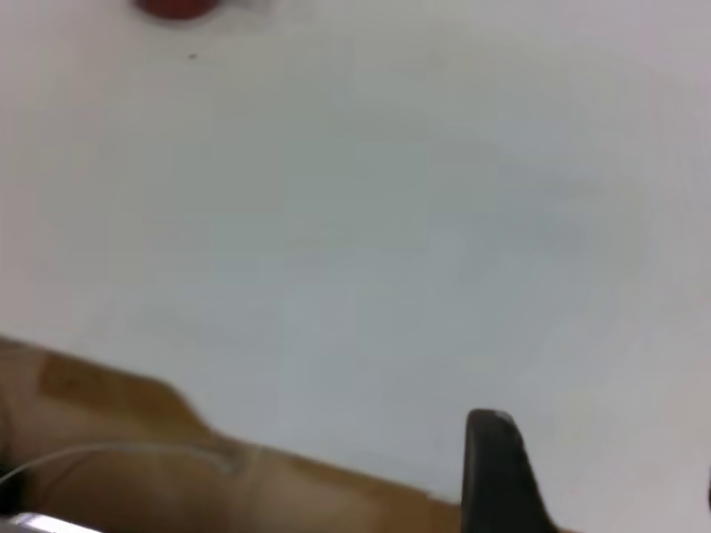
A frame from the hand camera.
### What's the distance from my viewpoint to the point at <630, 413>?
44.3 centimeters

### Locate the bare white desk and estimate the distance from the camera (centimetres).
<367, 222>, 47.5 centimeters

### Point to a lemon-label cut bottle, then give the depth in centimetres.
The camera can't see the lemon-label cut bottle from here.

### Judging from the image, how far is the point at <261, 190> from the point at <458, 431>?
21.3 centimeters

